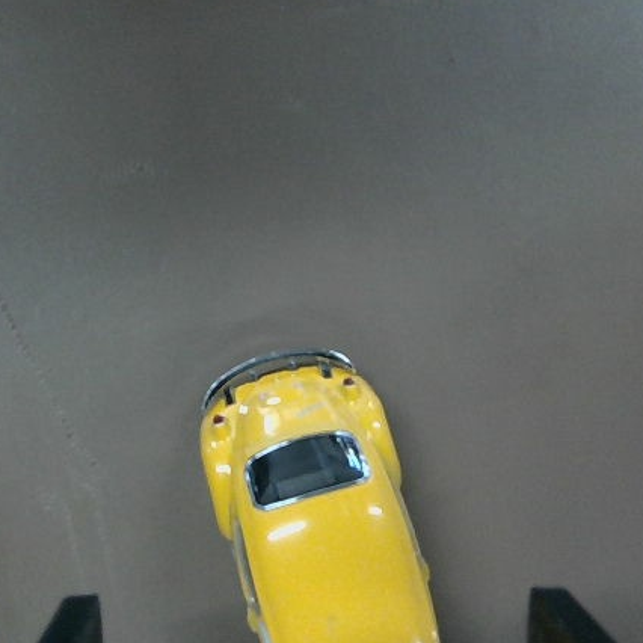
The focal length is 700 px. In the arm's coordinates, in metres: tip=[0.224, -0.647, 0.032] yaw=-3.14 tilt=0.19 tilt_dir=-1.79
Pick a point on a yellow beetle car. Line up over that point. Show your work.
Yellow beetle car: at (322, 554)
Going straight down, the gripper lands at: (309, 609)
Error right in the image ≈ 0.002 m
Error up in the image ≈ 0.013 m
Image right, in the arm's axes = (cos(yaw), sin(yaw)) = (cos(-3.14), sin(-3.14)) = (-1.000, -0.002)
Image up, in the arm's axes = (-sin(yaw), cos(yaw)) = (0.002, -1.000)
Move = error right * image right + error up * image up = 0.002 * (-1.000, -0.002) + 0.013 * (0.002, -1.000) = (-0.002, -0.013) m
Goal = tip + move = (0.224, -0.647) + (-0.002, -0.013) = (0.222, -0.660) m
Distance to move = sqrt((-0.002)^2 + (-0.013)^2) = 0.013 m
Lined up before moving (within 0.02 m)? 0.013 < 0.02, so yes
